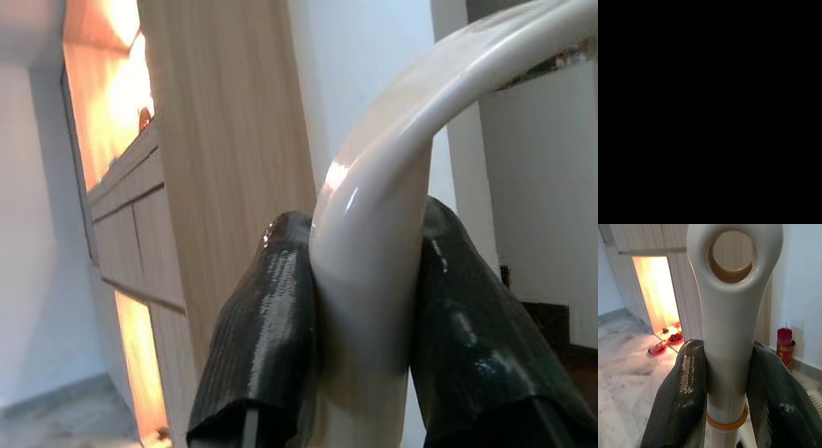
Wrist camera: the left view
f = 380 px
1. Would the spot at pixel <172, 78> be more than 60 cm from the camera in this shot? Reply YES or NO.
YES
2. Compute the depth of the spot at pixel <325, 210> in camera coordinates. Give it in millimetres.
65 mm
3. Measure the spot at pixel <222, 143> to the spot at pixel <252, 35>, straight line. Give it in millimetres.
311 mm
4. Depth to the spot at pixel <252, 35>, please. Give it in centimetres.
100.3 cm
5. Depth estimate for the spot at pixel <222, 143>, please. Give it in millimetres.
946 mm
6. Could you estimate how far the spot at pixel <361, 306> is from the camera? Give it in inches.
2.6 in
